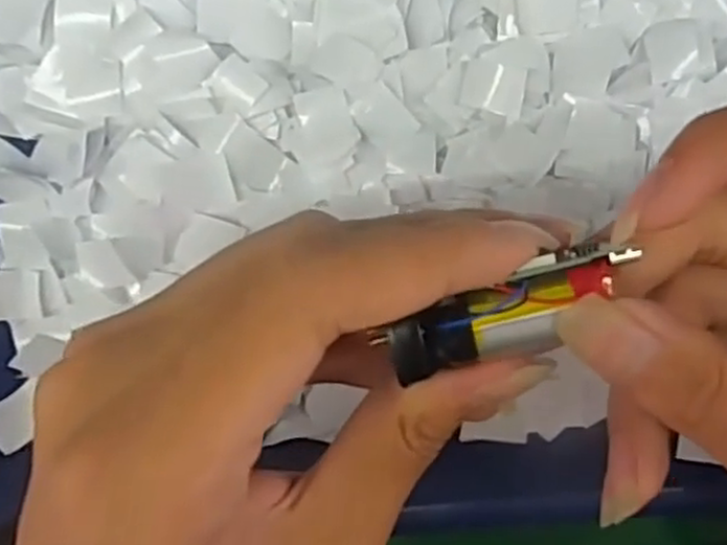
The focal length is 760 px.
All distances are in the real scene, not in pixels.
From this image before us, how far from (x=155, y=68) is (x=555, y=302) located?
150 mm

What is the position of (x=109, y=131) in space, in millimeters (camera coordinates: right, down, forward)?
(-72, -42, 246)

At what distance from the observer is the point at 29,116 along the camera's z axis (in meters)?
0.25

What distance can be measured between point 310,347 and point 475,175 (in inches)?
4.71

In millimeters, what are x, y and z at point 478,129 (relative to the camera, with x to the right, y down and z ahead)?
(36, -44, 233)

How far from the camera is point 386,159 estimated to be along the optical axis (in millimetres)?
232

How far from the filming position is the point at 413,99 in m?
0.23

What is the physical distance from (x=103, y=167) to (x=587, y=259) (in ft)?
0.51

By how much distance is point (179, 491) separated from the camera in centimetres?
12.5

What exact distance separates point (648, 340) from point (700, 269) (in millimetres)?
34

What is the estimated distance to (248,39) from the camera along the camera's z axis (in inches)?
9.45

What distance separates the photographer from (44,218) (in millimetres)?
252

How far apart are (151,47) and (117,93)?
0.059ft

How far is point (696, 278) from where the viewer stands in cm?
16.1

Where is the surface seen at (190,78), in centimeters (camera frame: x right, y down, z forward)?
(-4.8, -5.7, 23.9)

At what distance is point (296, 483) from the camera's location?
16.0cm

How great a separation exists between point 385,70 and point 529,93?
0.147 feet

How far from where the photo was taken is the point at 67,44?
0.790 feet
